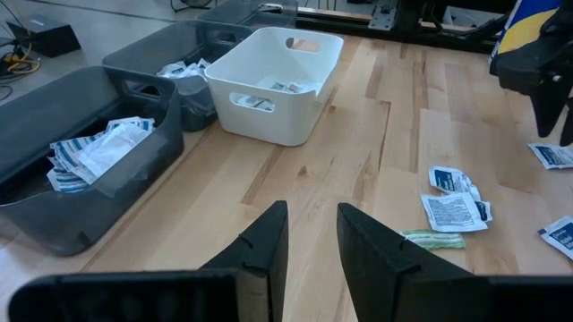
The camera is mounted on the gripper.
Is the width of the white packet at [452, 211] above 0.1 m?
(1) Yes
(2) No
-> 2
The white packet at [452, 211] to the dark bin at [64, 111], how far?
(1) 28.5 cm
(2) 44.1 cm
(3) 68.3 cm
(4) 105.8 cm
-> 2
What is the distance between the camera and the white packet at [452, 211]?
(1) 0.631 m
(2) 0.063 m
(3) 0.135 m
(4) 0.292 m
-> 4
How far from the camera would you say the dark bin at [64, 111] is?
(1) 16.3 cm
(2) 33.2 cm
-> 2
